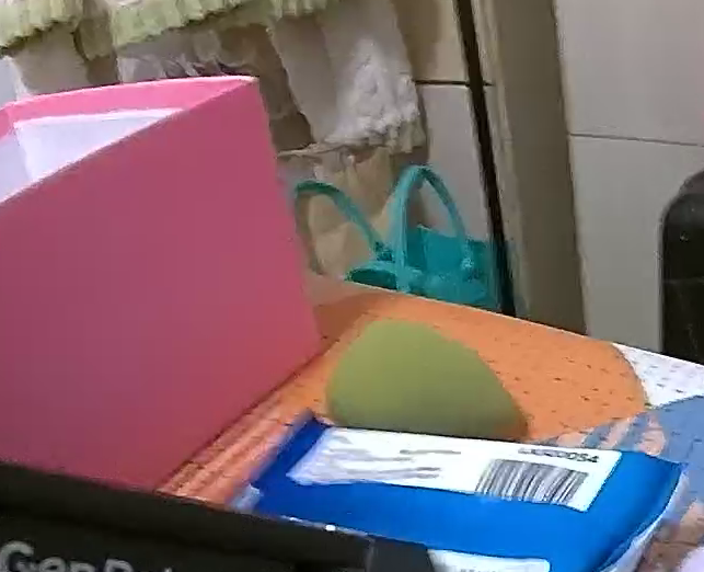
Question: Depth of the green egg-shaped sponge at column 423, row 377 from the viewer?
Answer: 236 millimeters

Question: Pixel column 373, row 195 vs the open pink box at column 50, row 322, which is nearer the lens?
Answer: the open pink box at column 50, row 322

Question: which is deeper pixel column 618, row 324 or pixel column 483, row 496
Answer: pixel column 618, row 324

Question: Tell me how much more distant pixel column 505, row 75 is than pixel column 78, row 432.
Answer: 897 millimeters

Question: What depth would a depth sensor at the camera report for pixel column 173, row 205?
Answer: 254 millimeters

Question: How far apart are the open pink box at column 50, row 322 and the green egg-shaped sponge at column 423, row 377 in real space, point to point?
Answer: 110 millimeters

